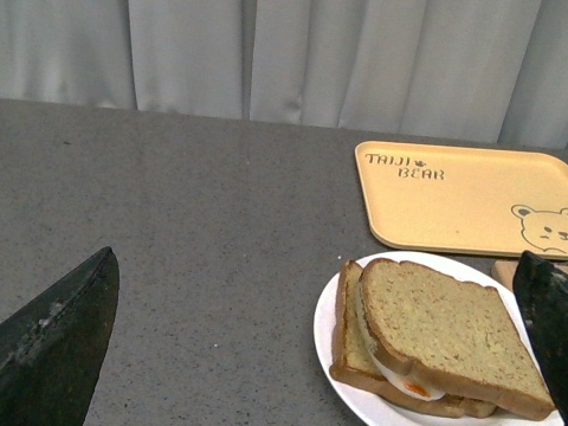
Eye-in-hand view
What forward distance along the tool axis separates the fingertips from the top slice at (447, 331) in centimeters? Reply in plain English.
Along where the gripper points, the separation between its tips and the top slice at (447, 331) is 16.5 centimetres.

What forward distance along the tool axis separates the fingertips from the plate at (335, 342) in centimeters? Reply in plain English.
Along where the gripper points, the separation between its tips and the plate at (335, 342) is 17.5 centimetres.

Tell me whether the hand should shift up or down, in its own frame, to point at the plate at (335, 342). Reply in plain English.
In the gripper frame, pointing straight at the plate at (335, 342) requires the gripper to move down.

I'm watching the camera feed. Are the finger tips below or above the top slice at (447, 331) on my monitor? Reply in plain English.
In the picture, the finger tips are above the top slice at (447, 331).

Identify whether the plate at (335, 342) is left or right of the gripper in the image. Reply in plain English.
With the gripper as reference, the plate at (335, 342) sits to the right.

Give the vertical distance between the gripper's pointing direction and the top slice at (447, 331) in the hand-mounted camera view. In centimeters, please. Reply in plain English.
Looking through the wrist camera, the vertical separation between the gripper's forward line and the top slice at (447, 331) is 20.5 centimetres down.

